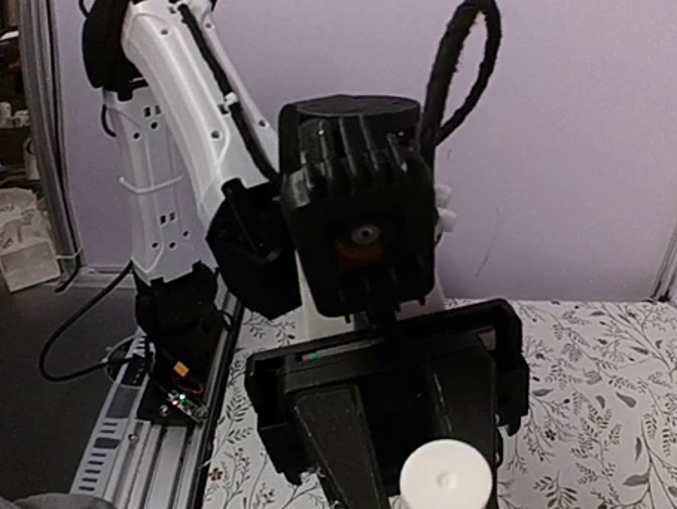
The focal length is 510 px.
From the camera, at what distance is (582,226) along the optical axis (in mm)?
742

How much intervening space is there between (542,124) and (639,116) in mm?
160

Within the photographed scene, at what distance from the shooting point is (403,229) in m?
0.125

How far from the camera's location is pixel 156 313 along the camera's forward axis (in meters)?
0.494

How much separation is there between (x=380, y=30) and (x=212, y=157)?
1.319 feet

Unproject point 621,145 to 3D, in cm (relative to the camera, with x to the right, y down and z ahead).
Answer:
(42.1, -17.2, 67.1)

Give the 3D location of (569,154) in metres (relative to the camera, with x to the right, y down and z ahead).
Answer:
(0.336, -0.153, 0.685)

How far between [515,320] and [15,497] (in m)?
0.513

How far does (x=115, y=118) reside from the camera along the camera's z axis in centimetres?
40.9

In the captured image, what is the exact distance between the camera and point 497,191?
71.9cm

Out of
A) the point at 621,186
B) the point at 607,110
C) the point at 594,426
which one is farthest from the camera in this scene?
the point at 621,186

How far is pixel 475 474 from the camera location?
74 mm

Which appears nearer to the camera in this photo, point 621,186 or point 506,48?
point 506,48

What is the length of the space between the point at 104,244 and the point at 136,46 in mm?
503

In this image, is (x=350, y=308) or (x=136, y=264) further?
(x=136, y=264)

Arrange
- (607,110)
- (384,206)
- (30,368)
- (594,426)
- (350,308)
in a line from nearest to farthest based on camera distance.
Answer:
(384,206) → (350,308) → (594,426) → (30,368) → (607,110)

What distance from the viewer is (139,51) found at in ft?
1.108

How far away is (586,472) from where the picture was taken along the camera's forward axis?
18.03 inches

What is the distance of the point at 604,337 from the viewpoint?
0.658 m

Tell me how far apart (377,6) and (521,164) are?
30.3cm

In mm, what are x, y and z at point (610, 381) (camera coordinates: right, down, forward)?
(352, 163, 577)

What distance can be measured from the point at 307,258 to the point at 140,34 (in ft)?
0.960
